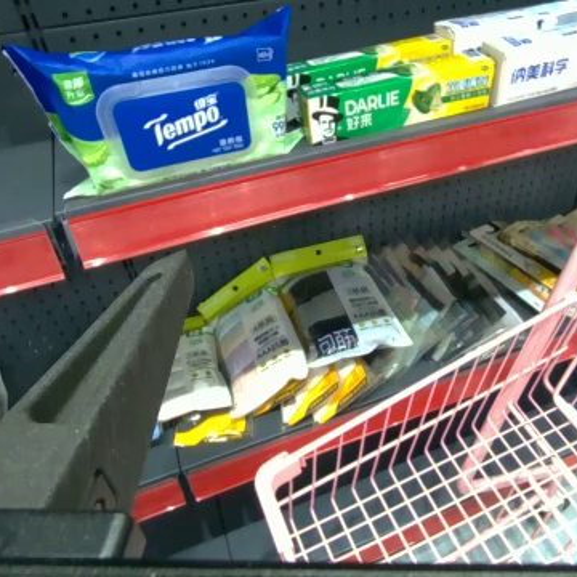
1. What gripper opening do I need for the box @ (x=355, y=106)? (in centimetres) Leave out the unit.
5.2
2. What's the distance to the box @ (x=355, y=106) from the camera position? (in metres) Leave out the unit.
0.474
